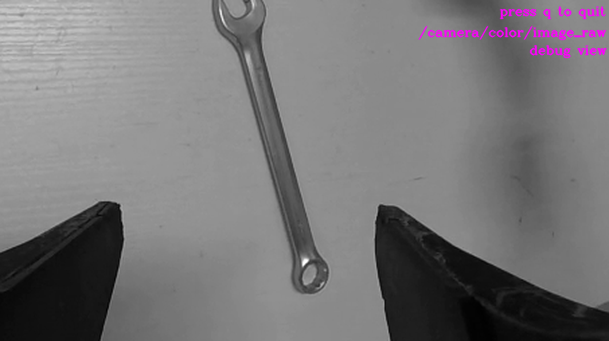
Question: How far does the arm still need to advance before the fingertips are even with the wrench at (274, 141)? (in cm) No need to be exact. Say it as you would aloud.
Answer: twelve centimetres

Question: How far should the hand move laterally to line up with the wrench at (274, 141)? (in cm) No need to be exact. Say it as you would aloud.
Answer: right: one centimetre

